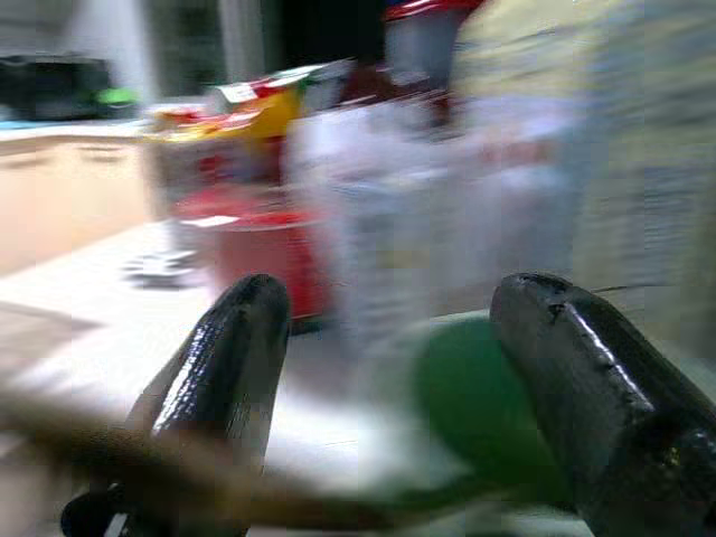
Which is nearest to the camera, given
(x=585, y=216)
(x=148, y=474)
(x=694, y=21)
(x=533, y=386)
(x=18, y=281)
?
(x=148, y=474)

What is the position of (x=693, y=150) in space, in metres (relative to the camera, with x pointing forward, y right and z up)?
(0.185, 0.140, 0.047)

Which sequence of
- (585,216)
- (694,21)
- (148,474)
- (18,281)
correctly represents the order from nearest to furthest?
(148,474) < (694,21) < (585,216) < (18,281)

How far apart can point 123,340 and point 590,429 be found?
0.30 meters

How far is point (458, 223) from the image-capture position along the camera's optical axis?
0.671ft

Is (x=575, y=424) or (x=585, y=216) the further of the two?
(x=585, y=216)

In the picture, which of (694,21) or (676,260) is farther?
(676,260)

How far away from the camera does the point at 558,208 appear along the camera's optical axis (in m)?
0.21

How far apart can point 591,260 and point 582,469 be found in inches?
6.40

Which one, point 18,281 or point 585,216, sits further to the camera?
point 18,281

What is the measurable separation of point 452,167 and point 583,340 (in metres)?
0.15

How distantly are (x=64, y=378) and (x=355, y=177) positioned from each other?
0.666 ft

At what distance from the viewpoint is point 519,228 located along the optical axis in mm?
222

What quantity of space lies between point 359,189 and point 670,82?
13.3 centimetres

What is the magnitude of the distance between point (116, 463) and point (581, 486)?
0.07 meters

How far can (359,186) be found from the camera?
0.22 m

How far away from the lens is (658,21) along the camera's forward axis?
6.62 inches

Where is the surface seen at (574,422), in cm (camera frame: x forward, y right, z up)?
(6.9, 3.4, -2.5)

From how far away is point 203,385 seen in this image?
6.3 cm

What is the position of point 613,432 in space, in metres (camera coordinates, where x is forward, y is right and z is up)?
(0.061, 0.035, -0.023)

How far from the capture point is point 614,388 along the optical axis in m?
0.06

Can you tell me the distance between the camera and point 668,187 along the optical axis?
0.629 ft

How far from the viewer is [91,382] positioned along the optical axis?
255mm
